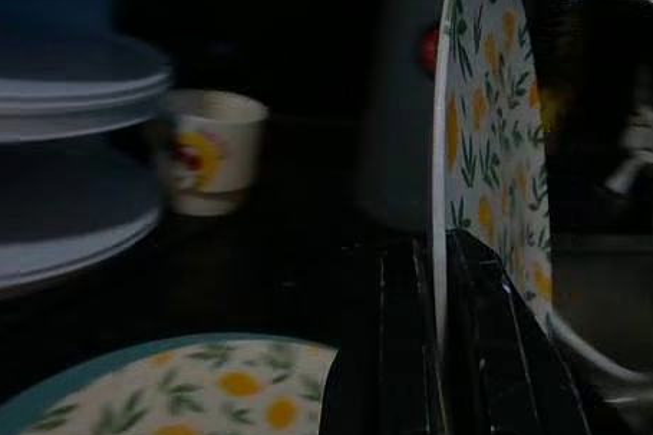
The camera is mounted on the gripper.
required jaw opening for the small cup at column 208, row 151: 0.06 m.
